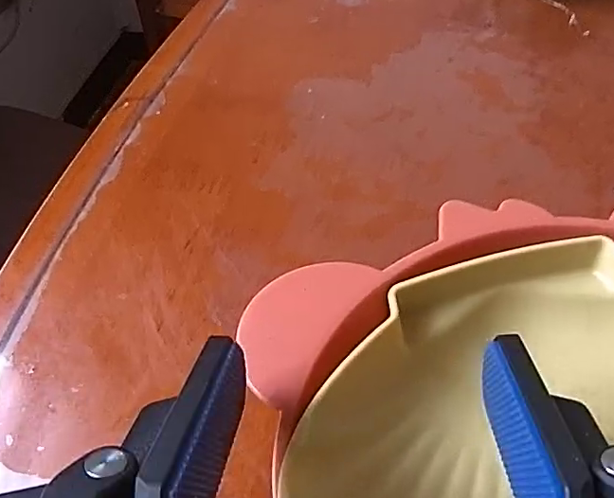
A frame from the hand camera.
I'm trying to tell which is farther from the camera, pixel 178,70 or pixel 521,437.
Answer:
Pixel 178,70
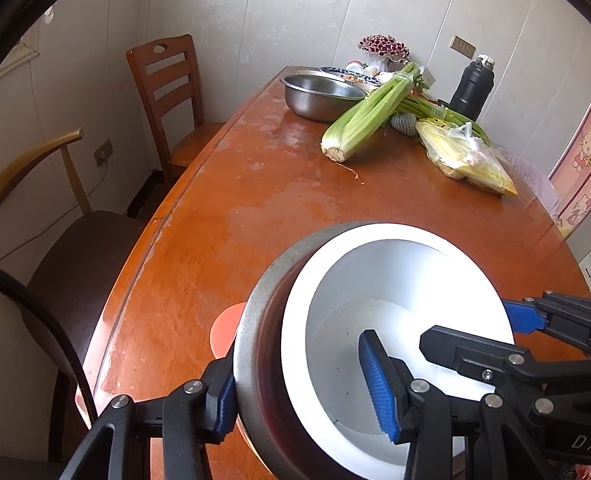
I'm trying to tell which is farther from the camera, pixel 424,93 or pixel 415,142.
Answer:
Pixel 424,93
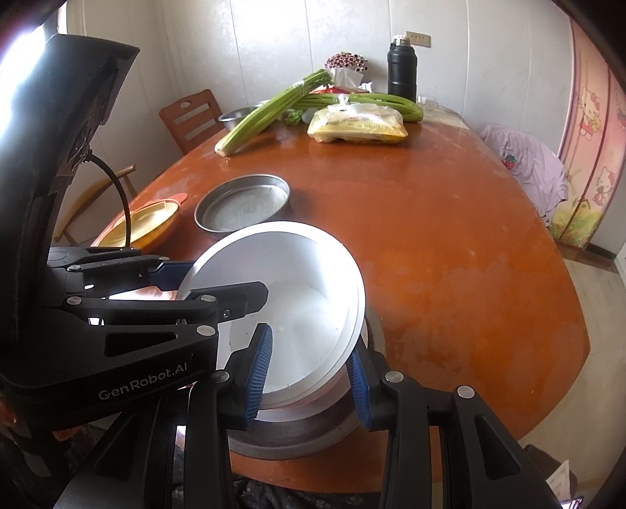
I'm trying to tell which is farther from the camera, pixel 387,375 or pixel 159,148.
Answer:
Pixel 159,148
